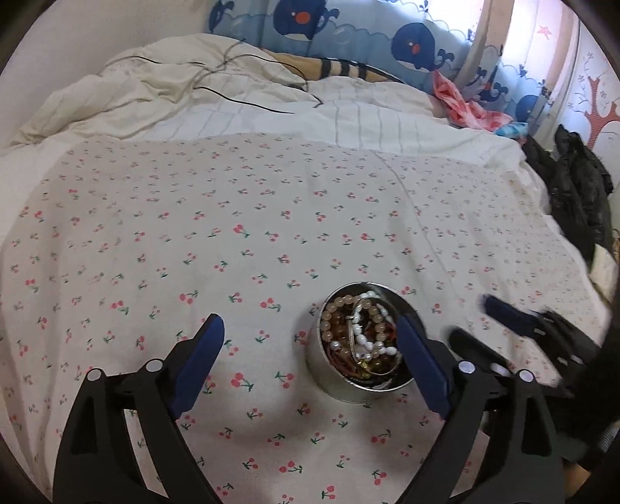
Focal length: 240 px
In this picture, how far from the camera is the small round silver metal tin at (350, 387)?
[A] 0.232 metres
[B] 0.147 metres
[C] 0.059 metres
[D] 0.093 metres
[B]

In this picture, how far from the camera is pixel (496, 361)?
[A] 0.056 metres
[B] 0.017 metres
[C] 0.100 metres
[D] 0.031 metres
[C]

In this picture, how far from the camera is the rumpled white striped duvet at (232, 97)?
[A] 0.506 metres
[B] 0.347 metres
[A]

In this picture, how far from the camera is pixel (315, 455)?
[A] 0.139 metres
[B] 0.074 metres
[A]

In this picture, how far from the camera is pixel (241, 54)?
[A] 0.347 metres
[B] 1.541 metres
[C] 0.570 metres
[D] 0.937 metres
[C]

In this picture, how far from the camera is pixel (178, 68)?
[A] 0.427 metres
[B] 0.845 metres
[A]

